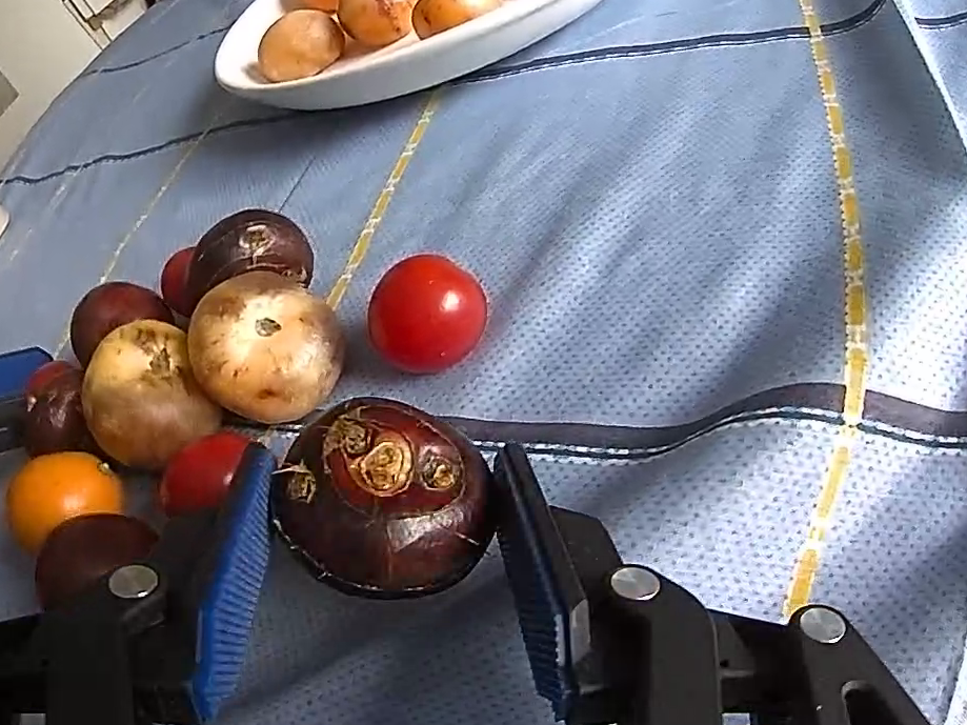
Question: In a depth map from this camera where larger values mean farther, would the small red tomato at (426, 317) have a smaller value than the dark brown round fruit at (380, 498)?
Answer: No.

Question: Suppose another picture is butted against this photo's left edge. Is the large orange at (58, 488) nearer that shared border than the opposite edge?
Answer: Yes.

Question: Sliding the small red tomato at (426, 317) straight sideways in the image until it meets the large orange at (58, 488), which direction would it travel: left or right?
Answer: Left.

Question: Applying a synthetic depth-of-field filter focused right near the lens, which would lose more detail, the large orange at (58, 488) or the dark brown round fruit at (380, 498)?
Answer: The large orange.

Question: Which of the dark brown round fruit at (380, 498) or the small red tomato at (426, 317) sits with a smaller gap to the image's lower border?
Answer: The dark brown round fruit.

